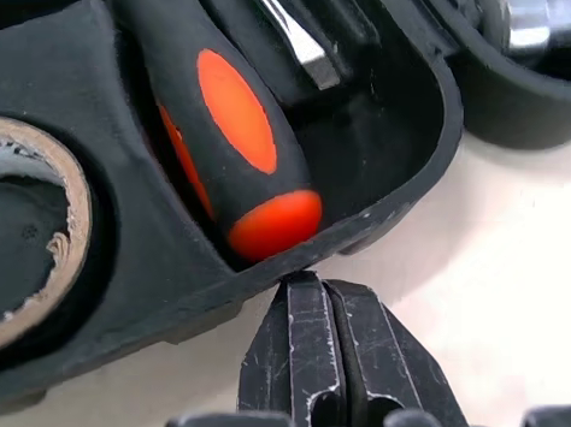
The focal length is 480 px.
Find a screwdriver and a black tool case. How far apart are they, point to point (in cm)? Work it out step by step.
Screwdriver: at (239, 153), depth ~ 10.0 cm
Black tool case: at (48, 61), depth ~ 10.9 cm
Difference across the image ~ 5.1 cm
Depth difference = 10.9 - 10.0 = 0.9 cm
Straight-line distance = sqrt(difference across the image**2 + depth difference**2) = sqrt(5.1**2 + 0.9**2) = 5.2 cm
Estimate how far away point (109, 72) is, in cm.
10.7
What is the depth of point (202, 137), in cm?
10.3
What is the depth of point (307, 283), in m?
0.09
